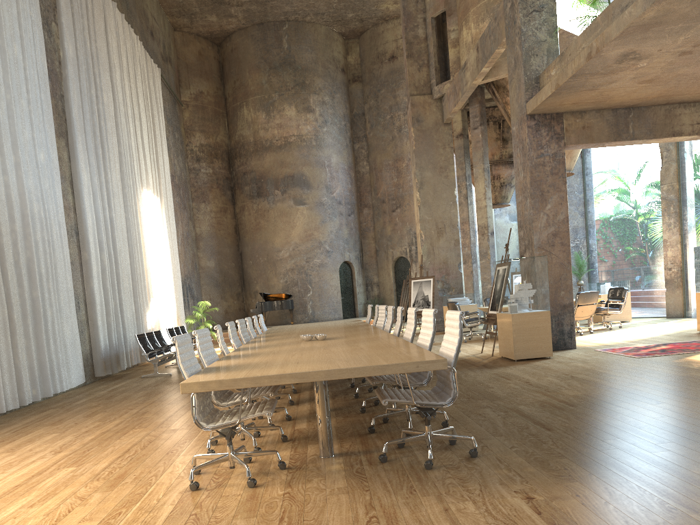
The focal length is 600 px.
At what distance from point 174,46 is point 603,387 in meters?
21.4

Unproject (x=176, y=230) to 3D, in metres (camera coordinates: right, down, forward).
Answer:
(-5.68, -1.03, 20.06)

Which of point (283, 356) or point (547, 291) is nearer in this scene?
point (283, 356)

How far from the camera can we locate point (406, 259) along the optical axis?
2411cm

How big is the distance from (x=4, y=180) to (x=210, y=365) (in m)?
5.97

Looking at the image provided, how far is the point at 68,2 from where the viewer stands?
1220 cm

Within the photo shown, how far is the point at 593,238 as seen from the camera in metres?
29.3

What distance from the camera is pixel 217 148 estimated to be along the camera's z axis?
24366 mm

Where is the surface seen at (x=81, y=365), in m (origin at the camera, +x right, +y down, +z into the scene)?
(-4.70, 1.79, 10.36)

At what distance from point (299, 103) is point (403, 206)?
17.9 ft

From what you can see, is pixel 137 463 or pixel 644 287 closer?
pixel 137 463

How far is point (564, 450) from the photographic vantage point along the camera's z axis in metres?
4.03

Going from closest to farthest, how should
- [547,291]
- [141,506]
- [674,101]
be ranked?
[141,506] → [674,101] → [547,291]

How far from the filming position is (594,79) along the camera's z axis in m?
8.66

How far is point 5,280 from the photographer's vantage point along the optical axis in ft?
27.0

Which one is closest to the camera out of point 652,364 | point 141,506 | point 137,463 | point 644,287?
point 141,506

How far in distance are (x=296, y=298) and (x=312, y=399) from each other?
1609cm

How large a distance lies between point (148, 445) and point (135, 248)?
392 inches

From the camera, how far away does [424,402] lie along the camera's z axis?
3.94 metres

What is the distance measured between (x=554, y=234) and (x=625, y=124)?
211cm

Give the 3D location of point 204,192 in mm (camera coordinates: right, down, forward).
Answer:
(-5585, -2631, 23612)

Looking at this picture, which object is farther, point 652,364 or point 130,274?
point 130,274

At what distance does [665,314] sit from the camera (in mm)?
30640
